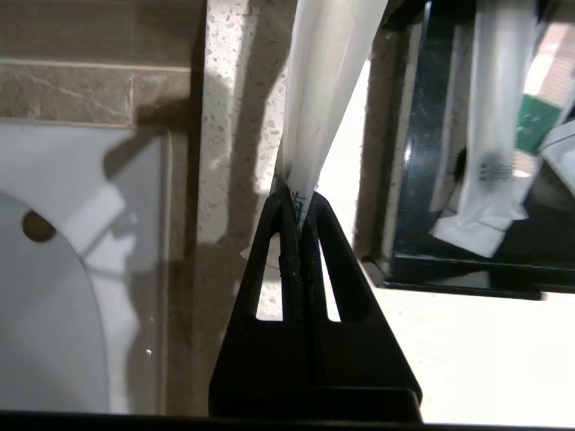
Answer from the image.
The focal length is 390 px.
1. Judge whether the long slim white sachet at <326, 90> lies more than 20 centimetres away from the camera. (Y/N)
N.
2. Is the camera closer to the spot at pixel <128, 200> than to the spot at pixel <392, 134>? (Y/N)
N.
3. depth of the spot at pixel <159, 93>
Approx. 47.5 centimetres.
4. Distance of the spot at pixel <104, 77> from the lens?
Approx. 47.3 centimetres.
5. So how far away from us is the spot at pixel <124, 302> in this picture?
Approx. 49.2 centimetres.
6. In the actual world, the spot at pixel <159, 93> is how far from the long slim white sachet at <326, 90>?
Approx. 41.6 centimetres.
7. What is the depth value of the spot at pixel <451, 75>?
Approx. 23.1 centimetres.
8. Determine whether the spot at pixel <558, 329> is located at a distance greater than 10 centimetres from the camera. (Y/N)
Y.
